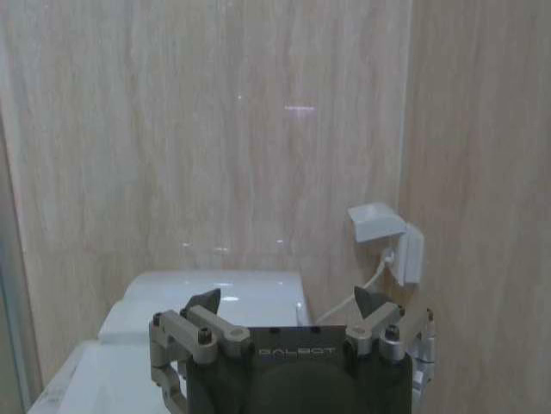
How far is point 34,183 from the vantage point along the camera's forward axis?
733 millimetres

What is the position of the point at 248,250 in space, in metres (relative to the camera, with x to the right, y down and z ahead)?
(-0.082, 0.079, 0.767)

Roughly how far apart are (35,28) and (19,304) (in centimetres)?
55.3

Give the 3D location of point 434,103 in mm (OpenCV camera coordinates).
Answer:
(322, -167, 573)

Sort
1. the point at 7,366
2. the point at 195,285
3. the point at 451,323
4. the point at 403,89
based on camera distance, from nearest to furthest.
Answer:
the point at 451,323 < the point at 195,285 < the point at 403,89 < the point at 7,366

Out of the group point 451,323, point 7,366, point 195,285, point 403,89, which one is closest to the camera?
point 451,323

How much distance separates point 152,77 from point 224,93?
0.180m

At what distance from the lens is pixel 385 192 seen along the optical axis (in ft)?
2.443

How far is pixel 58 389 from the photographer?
0.415m

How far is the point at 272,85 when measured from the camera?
2.286 ft

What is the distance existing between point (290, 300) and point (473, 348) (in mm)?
326

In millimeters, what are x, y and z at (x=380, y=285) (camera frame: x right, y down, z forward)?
(284, 155, 778)

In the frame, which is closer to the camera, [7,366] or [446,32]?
[446,32]

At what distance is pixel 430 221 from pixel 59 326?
101.2 centimetres

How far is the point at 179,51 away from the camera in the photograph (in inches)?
26.88

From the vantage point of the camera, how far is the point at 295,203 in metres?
0.747

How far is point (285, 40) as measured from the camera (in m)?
0.680

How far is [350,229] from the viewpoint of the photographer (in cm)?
76.1

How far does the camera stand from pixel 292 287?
0.626 meters

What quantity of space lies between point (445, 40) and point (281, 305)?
0.508m

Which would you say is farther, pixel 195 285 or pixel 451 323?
pixel 195 285

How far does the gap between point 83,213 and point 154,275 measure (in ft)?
0.835

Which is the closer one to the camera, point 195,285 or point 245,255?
point 195,285
